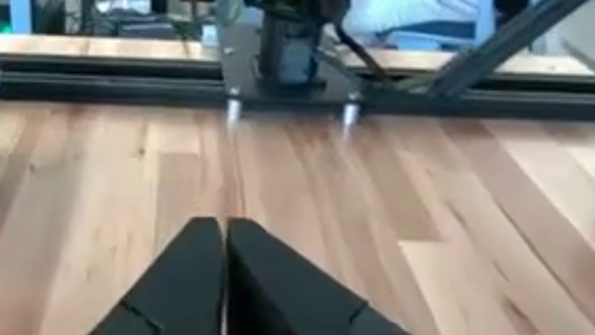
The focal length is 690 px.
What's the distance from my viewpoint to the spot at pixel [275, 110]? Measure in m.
0.64 m
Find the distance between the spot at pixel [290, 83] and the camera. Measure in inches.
25 in
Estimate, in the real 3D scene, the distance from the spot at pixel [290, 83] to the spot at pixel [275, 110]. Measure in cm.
3 cm
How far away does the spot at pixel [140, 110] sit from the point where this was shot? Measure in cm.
61 cm
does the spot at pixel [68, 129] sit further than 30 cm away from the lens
yep
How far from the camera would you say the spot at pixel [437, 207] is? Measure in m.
0.53 m
